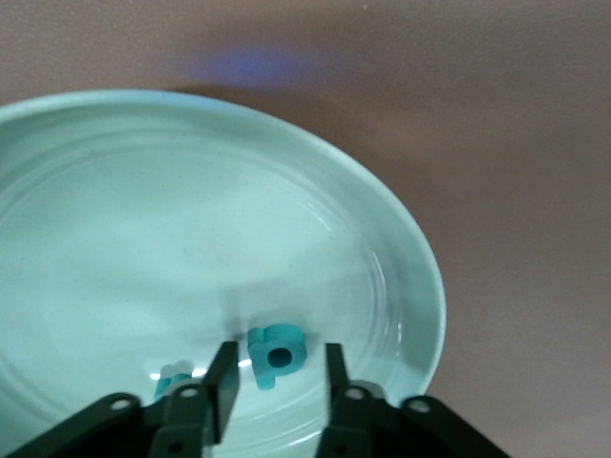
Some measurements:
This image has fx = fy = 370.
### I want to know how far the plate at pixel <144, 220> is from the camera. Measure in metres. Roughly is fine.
About 0.13 metres

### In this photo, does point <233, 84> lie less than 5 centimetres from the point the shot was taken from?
No

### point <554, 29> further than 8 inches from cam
No

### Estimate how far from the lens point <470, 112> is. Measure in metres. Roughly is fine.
About 0.13 metres

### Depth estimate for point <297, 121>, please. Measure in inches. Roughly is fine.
About 5 inches

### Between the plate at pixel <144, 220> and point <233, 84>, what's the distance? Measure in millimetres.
About 56 millimetres

